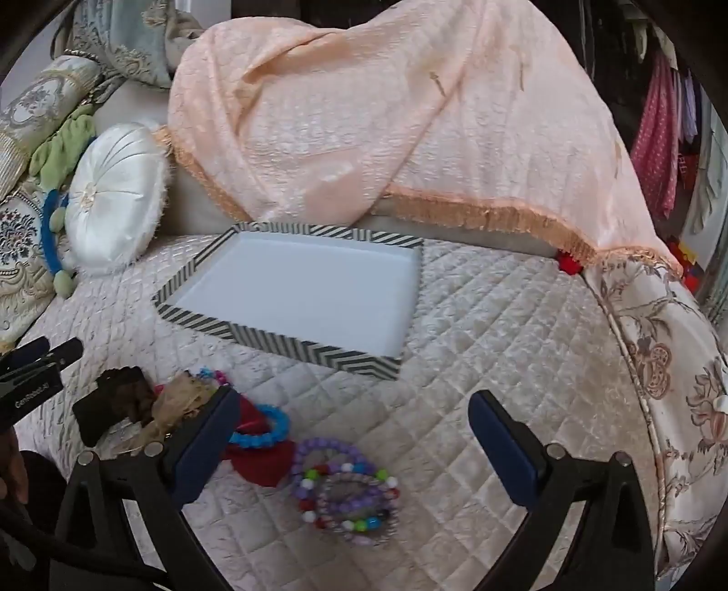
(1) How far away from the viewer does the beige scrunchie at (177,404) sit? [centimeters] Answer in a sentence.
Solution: From where the picture was taken, the beige scrunchie at (177,404) is about 19.2 centimeters away.
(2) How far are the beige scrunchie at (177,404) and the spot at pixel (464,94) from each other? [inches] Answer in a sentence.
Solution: distance from the beige scrunchie at (177,404) to the spot at pixel (464,94) is roughly 21.6 inches
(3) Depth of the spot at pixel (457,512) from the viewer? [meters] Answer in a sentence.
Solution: Seen from the camera, the spot at pixel (457,512) lies at a depth of 0.160 meters.
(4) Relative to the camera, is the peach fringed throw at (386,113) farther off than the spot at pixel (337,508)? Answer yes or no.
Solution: yes
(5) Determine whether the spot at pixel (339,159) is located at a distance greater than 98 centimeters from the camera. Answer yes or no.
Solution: no
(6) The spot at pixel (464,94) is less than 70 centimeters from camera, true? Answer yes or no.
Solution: yes
